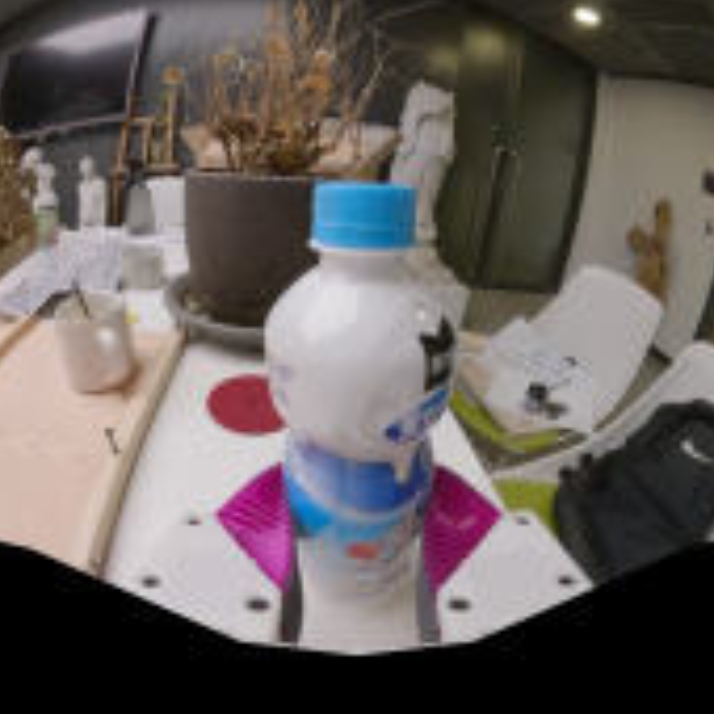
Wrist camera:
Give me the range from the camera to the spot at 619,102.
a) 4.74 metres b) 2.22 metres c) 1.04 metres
b
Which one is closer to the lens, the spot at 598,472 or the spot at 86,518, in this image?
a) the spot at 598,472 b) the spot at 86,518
b
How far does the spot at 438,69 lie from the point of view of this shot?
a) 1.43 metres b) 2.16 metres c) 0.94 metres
b
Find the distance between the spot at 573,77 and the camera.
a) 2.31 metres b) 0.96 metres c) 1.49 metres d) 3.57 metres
a
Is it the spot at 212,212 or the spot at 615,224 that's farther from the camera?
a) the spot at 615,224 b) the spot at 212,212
a
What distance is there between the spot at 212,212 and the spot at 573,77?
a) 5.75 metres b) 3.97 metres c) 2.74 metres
b
